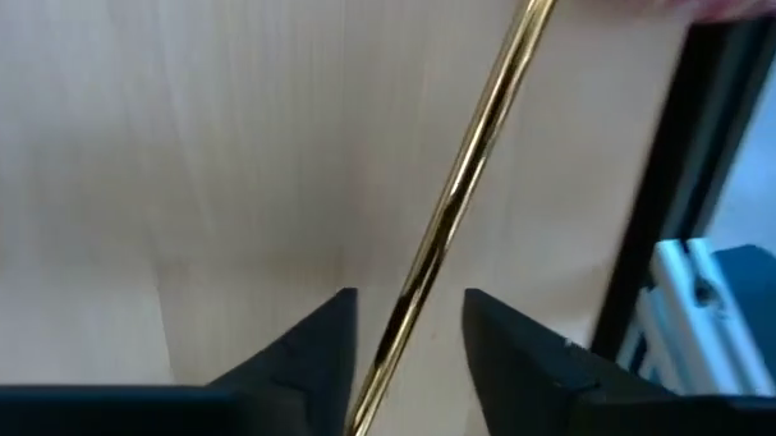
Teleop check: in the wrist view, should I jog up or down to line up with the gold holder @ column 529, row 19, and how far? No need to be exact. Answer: That's 7 cm up, gripper frame.
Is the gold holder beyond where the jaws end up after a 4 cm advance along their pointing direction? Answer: nope
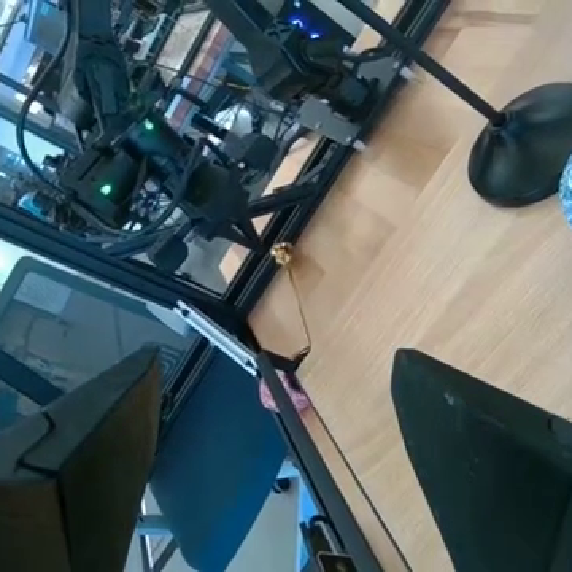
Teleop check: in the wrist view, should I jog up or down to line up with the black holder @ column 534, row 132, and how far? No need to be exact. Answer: That's 4 cm up, gripper frame.
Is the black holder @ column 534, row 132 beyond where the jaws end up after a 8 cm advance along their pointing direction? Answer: yep
